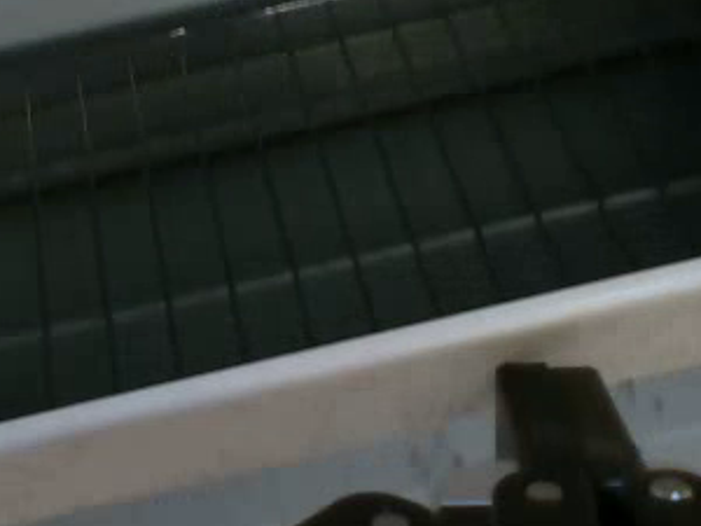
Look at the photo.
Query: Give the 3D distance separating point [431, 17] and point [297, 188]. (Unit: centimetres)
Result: 10.3
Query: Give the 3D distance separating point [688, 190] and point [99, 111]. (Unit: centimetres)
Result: 23.3
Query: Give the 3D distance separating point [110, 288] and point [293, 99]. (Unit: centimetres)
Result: 11.3
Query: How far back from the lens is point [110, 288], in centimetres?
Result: 50.4
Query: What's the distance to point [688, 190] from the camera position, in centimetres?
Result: 50.4
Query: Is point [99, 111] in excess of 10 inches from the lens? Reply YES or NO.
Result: YES
